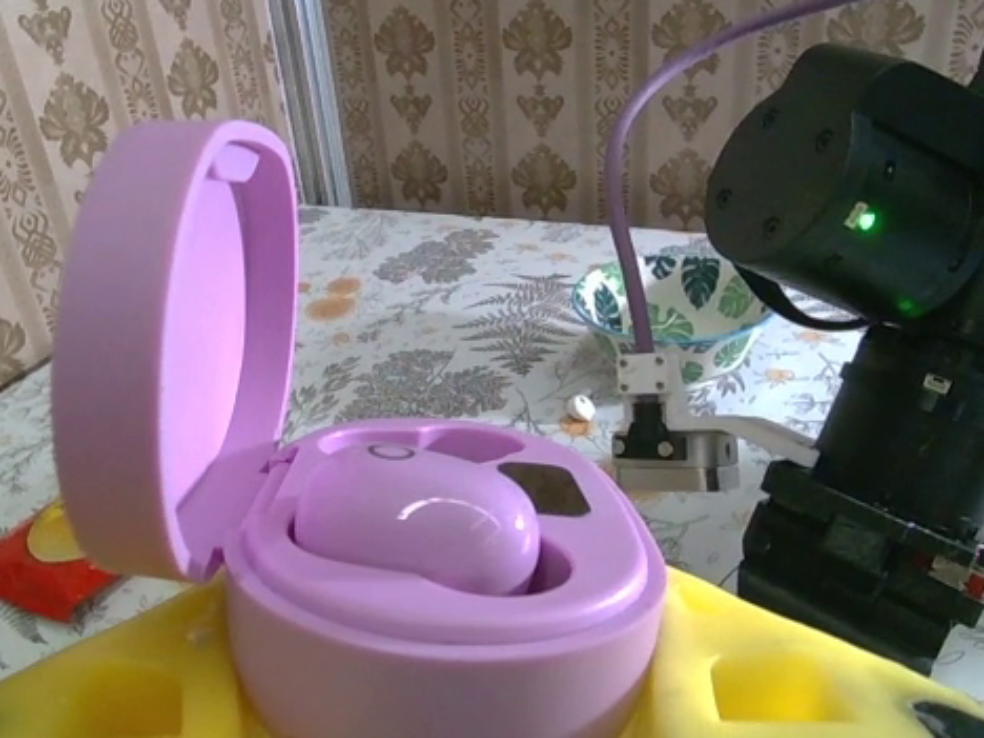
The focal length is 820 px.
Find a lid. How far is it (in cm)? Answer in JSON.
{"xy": [146, 390], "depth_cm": 7.3}
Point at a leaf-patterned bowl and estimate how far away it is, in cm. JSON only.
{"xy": [707, 318], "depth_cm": 53.8}
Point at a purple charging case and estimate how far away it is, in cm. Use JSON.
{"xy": [421, 694], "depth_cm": 6.7}
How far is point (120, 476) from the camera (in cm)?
7.6
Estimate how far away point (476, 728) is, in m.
0.07
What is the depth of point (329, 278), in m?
0.71
